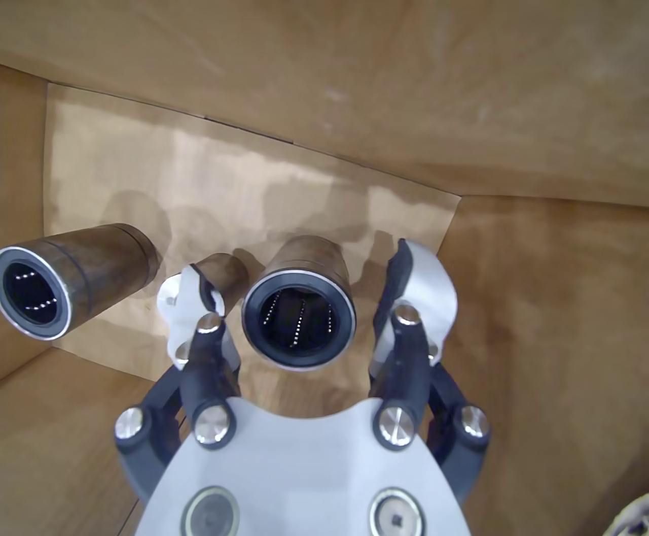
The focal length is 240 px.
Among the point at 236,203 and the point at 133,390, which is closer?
the point at 236,203

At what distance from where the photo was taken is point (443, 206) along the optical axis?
6.01 inches

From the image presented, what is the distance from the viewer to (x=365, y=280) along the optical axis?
17.1 centimetres

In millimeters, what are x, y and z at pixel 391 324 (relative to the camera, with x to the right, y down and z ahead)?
(25, 22, 78)

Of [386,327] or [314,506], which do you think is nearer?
[314,506]

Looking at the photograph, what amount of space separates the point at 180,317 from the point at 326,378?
0.466 ft

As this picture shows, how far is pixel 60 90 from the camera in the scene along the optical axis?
0.144 m

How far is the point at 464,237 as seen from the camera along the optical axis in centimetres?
13.8

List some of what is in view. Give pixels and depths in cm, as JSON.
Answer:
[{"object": "open brown cardboard box", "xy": [355, 76], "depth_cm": 4.5}, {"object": "slimmer brown cylinder", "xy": [224, 274], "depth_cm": 14.5}]

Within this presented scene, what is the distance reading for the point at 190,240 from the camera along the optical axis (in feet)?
0.556

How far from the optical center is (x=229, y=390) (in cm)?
6.8

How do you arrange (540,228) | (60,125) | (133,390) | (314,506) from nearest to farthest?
1. (314,506)
2. (540,228)
3. (60,125)
4. (133,390)

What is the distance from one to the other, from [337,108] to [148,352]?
0.758ft

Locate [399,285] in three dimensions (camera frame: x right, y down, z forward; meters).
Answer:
(0.031, 0.010, 0.087)

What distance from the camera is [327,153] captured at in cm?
14.5

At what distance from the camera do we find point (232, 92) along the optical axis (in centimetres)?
7.9

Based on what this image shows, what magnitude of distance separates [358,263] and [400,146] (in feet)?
0.306

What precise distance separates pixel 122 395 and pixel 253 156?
0.699 ft
